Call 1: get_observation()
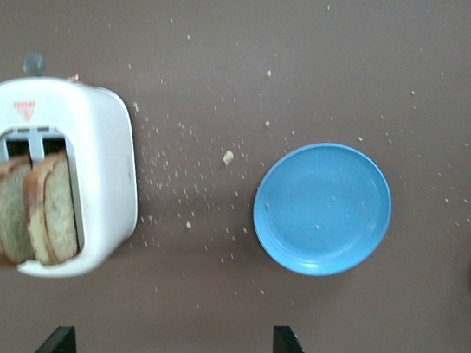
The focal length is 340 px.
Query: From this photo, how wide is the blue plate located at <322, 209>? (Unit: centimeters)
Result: 19.9cm
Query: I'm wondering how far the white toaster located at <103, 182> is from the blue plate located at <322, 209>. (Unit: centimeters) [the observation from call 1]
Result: 32.3cm
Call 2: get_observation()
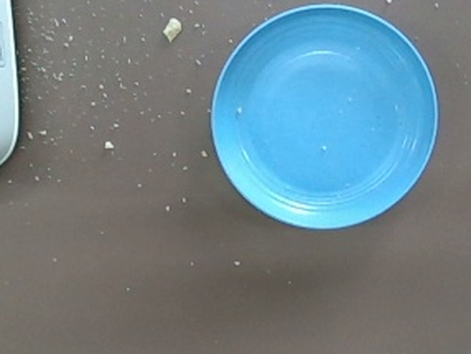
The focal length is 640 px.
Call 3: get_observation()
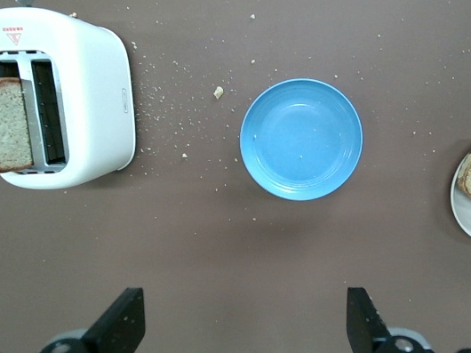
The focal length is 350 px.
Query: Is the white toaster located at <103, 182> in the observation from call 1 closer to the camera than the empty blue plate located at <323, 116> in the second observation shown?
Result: Yep
